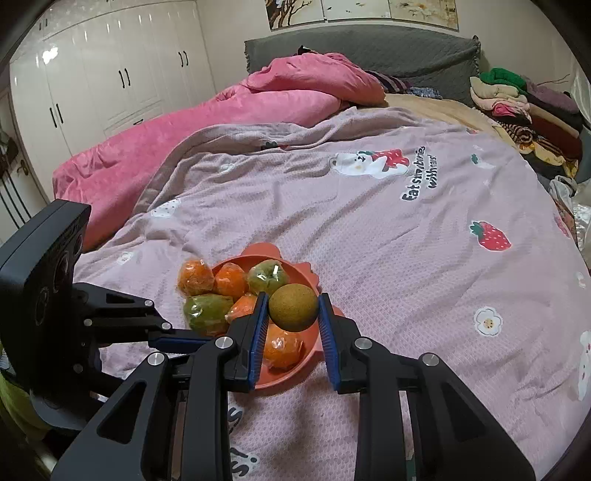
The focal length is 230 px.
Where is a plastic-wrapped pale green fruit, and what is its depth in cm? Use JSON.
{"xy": [267, 276], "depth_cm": 20.7}
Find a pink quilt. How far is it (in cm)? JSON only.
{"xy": [302, 91], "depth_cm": 65.0}
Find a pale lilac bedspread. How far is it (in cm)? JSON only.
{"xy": [382, 197], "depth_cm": 31.5}
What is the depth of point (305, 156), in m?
0.411
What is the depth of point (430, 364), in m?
0.061
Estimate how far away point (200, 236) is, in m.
0.295
